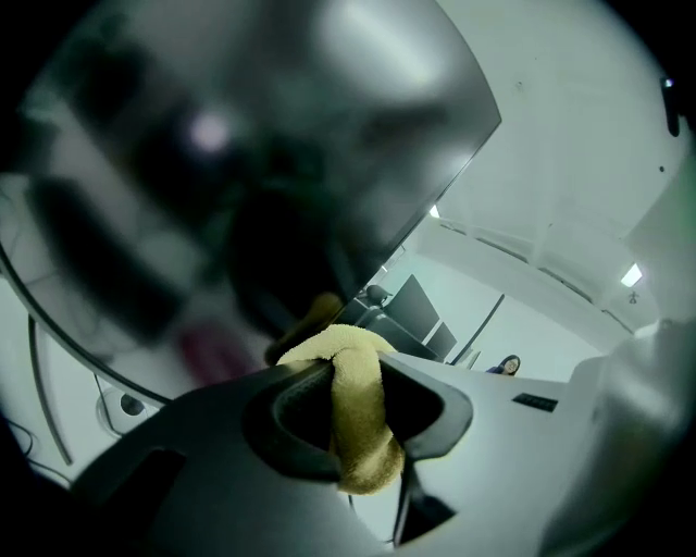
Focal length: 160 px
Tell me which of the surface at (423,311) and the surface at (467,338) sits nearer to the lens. The surface at (423,311).
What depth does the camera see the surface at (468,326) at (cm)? About 246 cm.
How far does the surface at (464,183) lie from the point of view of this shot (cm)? About 234 cm.
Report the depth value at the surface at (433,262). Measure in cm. About 345 cm.
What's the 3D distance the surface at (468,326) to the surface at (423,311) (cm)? About 239 cm.
